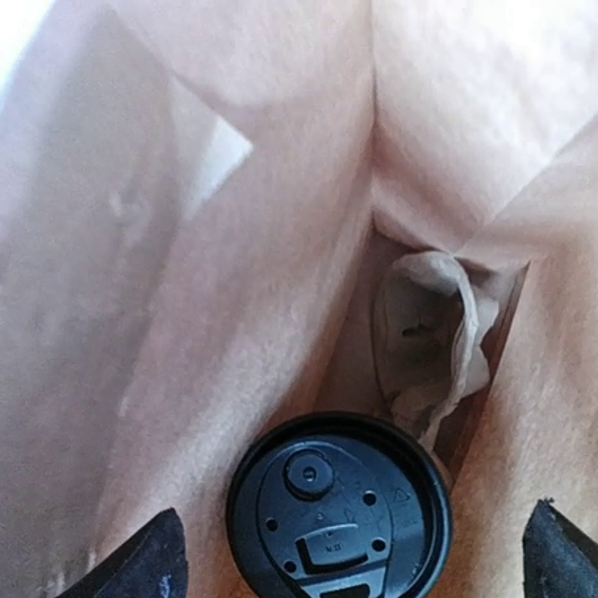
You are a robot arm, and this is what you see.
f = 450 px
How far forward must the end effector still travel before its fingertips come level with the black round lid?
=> ~3.3 centimetres
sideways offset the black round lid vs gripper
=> Left by 0.4 centimetres
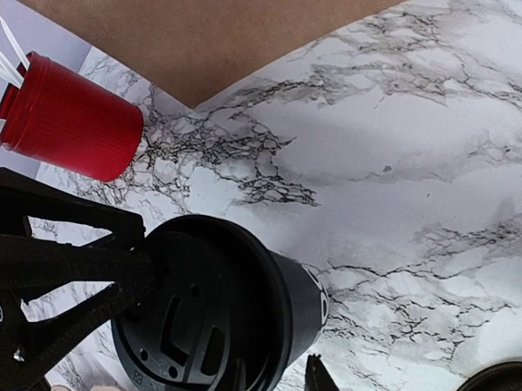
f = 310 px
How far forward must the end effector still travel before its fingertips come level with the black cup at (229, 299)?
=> ~1.5 centimetres
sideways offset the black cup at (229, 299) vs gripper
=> Left by 1.5 centimetres
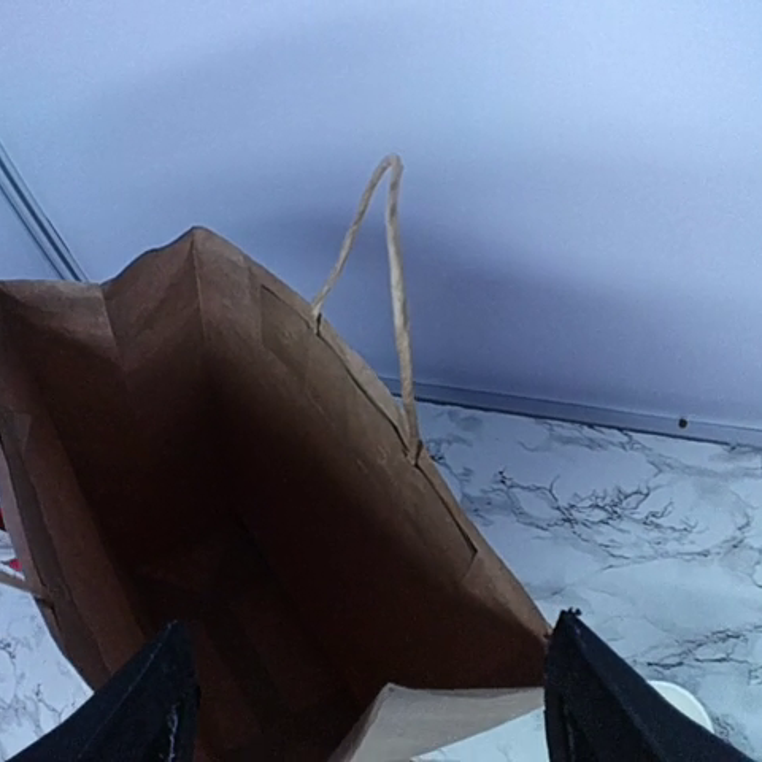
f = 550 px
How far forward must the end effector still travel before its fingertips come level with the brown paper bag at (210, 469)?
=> ~24.6 centimetres
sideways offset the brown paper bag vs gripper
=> Left by 10.8 centimetres
